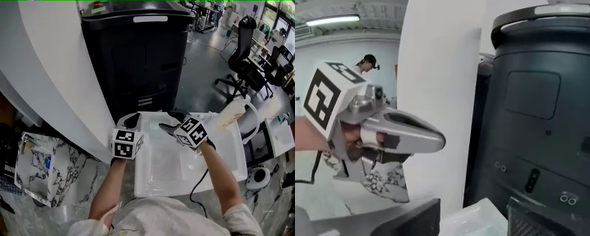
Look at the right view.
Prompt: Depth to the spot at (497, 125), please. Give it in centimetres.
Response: 38.3 centimeters or so.

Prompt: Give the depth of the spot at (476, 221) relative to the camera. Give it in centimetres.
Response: That's 21.6 centimeters.

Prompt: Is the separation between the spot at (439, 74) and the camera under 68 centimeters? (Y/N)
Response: Y.

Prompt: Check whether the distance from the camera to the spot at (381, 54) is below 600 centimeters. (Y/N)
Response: Y.

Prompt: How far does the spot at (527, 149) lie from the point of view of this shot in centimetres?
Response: It's roughly 28.7 centimeters from the lens.

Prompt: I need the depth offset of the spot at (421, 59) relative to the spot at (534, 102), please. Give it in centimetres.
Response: 6.7 centimeters farther.

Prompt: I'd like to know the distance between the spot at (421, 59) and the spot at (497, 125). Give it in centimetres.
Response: 30.6 centimeters or so.

